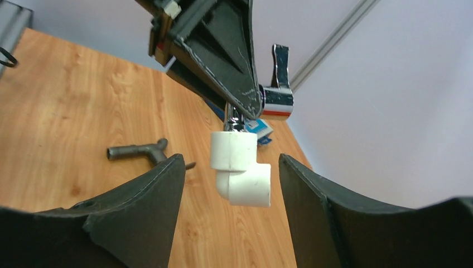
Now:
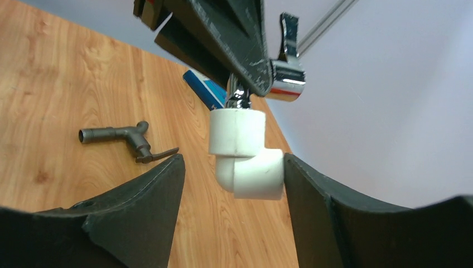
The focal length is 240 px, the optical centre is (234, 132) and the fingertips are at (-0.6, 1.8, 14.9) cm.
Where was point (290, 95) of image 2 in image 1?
[280, 116]
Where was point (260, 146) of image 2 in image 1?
[250, 162]
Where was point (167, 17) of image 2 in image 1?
[172, 58]
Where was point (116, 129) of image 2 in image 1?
[138, 146]
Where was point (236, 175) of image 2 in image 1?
[231, 186]
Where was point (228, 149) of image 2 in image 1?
[223, 165]
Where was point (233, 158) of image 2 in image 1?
[229, 172]
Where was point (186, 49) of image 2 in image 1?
[191, 82]
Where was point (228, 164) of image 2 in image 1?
[225, 178]
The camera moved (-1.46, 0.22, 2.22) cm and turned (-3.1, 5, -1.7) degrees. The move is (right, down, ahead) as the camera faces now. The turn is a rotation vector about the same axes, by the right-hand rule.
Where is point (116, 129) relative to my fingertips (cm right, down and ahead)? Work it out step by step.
Match in image 1: (138, 146)
Lens distortion: small
Corrected for the turn = (138, 146) rotated by (3.1, -5, 1.7) degrees = (113, 130)
Parallax in x = 113 − 116 = -3 px, too small to triangulate
Depth ≈ 35.7 cm
Right of the camera = (x − centre x) × depth ÷ focal length = (116 − 234) × 35.7 ÷ 240 = -17.6 cm
Down from the camera = (y − centre y) × depth ÷ focal length = (129 − 132) × 35.7 ÷ 240 = -0.4 cm
From the fingertips = (right, down, depth) − fingertips = (-17.6, -0.4, 35.7) − (-0.6, 1.8, 14.9) = (-17.0, -2.2, 20.8) cm
Would the fingertips close on that exact spot? no
